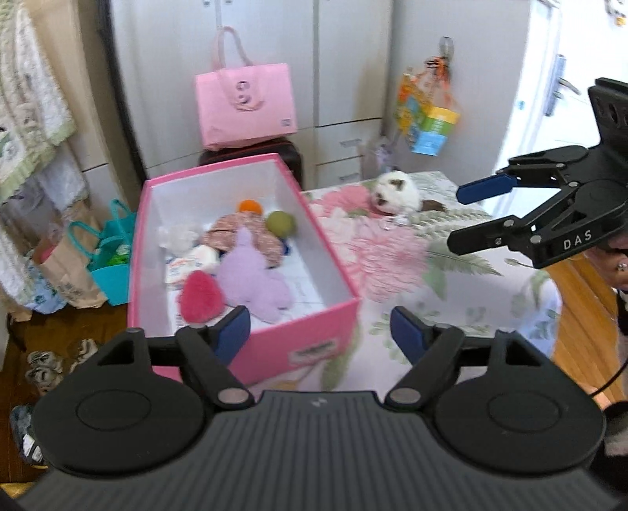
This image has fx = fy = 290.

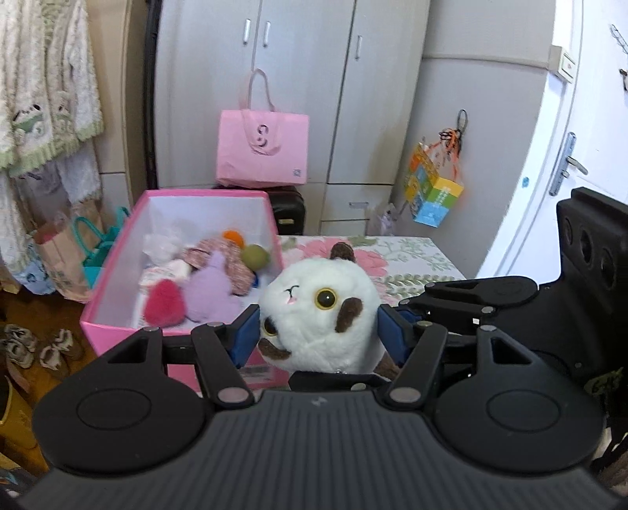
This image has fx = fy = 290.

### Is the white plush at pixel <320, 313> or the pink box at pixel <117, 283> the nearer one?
white plush

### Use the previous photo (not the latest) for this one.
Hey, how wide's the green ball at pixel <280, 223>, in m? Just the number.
0.045

